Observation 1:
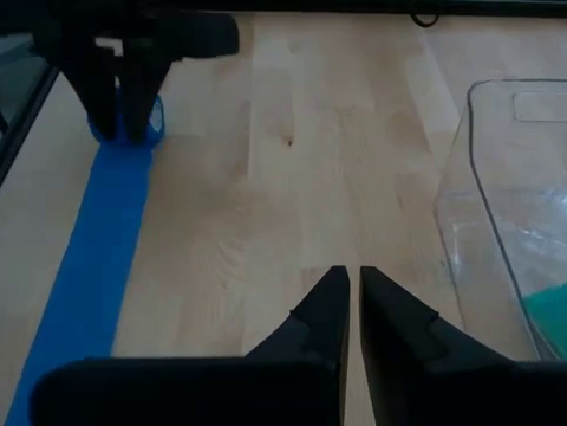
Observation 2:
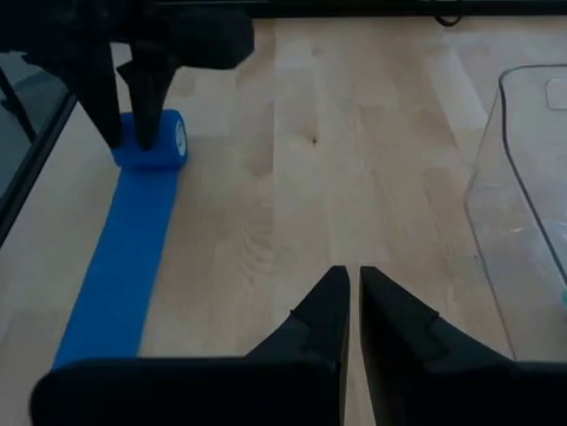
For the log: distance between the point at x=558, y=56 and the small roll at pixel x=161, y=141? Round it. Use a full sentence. A straight line from the point at x=558, y=56 to the small roll at pixel x=161, y=141 would be 46 cm long.
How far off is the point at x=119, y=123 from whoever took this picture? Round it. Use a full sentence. The point at x=119, y=123 appears at a camera distance of 30 cm.
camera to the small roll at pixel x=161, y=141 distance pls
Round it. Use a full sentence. From where the picture was taken, the small roll at pixel x=161, y=141 is about 31 cm away.
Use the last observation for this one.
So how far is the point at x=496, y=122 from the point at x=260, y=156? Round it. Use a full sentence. The 3D distance between the point at x=496, y=122 and the point at x=260, y=156 comes to 19 cm.
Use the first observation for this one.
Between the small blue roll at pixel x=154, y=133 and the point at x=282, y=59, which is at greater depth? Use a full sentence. Between the point at x=282, y=59 and the small blue roll at pixel x=154, y=133, the one that lies farther from the camera is the point at x=282, y=59.
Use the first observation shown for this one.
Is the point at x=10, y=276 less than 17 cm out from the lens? no
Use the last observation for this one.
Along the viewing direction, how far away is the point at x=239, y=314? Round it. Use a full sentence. From the lens, the point at x=239, y=314 is about 26 cm away.
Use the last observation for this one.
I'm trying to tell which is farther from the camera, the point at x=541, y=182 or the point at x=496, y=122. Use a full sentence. Ranking the point at x=541, y=182 and the point at x=496, y=122 by depth, the farther comes out as the point at x=541, y=182.
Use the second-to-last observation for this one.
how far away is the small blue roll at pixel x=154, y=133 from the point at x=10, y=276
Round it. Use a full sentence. As the crow flies, the point at x=10, y=276 to the small blue roll at pixel x=154, y=133 is 15 cm.
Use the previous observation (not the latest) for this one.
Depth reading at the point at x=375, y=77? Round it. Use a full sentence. The camera sees the point at x=375, y=77 at a depth of 42 cm.
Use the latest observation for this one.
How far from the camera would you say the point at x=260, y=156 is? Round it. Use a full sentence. The estimated depth of the point at x=260, y=156 from the camera is 35 cm.
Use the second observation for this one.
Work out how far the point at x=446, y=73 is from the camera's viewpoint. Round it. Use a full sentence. The photo places the point at x=446, y=73 at a depth of 42 cm.
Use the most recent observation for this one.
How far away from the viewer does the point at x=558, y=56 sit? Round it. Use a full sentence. The depth of the point at x=558, y=56 is 43 cm.
